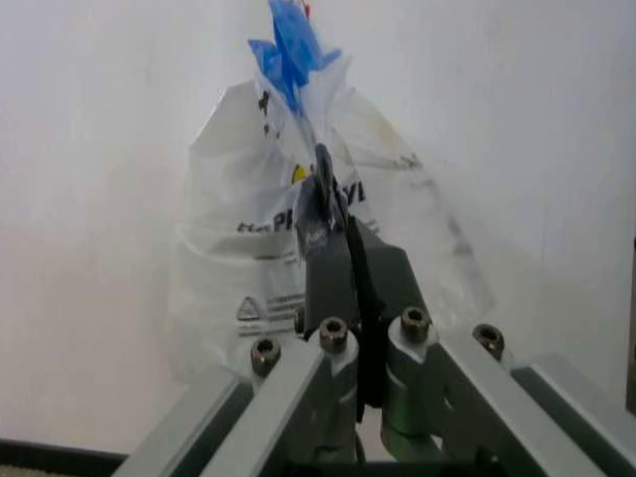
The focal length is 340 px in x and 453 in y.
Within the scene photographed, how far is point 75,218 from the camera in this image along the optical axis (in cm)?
68.2

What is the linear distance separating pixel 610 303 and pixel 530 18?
34.7 centimetres

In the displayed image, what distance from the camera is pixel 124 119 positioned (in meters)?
0.638

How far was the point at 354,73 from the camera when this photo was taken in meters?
0.549

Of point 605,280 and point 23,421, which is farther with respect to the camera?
point 23,421

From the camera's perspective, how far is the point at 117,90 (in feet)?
2.083

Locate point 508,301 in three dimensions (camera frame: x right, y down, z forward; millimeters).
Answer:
(306, 77, 539)

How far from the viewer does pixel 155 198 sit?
0.641 m

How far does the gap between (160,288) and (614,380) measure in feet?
2.591

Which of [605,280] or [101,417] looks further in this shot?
[101,417]

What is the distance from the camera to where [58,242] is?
0.696 meters

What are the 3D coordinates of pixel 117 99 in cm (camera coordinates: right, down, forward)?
(-38.7, -20.1, 63.7)

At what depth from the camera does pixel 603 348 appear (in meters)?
0.521

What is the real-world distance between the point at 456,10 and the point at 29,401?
105.8 cm

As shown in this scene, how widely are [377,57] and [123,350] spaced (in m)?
0.653

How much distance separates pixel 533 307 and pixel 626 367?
0.491 ft

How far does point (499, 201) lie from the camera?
1.735 feet

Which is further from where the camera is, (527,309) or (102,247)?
(102,247)

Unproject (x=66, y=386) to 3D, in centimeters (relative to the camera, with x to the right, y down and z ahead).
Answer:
(-55.6, 24.6, 72.8)

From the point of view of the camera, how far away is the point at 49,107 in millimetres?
669

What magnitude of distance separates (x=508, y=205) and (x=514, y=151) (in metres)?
0.064
